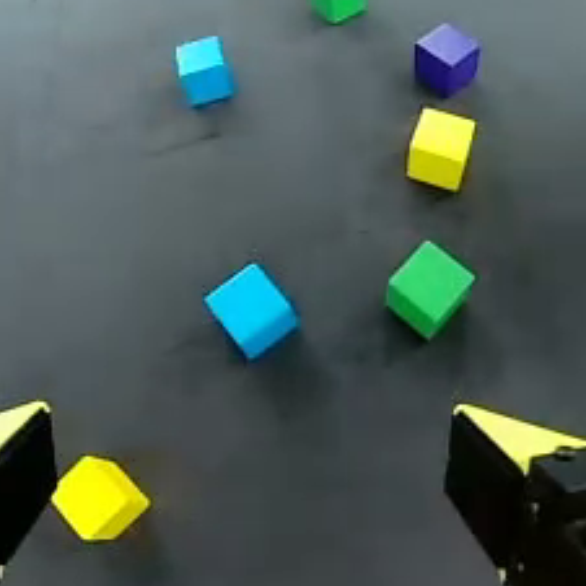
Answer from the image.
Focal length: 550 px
**Question:** In the real world, how wide is the blue cube seen at x=255, y=312 in cm?
**Answer:** 3.1 cm

**Question:** depth of the green cube seen at x=434, y=281
[cm]
**Answer:** 24.3 cm

